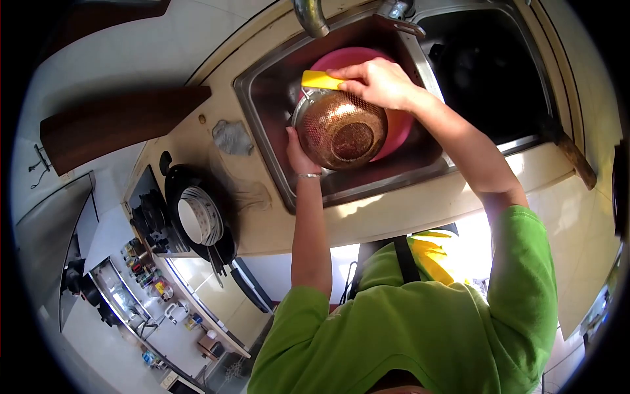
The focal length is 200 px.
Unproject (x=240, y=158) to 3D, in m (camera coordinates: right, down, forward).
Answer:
(-0.193, -0.078, 0.462)

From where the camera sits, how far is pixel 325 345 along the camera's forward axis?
0.603 ft

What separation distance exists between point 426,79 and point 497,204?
0.254 m

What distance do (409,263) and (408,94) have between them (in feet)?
1.023

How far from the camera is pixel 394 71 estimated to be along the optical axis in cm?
23.1

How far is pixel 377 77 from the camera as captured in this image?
229 mm

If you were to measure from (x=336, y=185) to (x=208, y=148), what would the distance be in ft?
1.274

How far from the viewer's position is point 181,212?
1.467 feet

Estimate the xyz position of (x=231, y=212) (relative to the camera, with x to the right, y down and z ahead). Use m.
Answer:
(-0.243, 0.061, 0.518)

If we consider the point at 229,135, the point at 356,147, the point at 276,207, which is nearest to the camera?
the point at 356,147

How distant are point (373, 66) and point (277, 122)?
36.3 cm

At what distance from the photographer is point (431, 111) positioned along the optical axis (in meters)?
0.215

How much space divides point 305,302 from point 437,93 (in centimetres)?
42.0

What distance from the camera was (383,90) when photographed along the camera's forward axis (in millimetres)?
235

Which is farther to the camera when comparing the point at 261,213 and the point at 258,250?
the point at 258,250

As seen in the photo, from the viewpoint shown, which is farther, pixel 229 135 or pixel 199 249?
pixel 199 249

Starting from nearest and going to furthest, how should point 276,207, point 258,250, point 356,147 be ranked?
point 356,147 → point 276,207 → point 258,250

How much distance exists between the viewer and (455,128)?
20.4 centimetres

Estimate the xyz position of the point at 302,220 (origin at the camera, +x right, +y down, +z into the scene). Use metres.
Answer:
(-0.033, 0.057, 0.381)

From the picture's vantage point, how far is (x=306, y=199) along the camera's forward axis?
391 millimetres

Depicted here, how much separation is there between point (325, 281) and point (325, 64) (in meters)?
0.475

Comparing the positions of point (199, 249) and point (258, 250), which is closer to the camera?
point (258, 250)

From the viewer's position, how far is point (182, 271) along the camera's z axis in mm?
2268
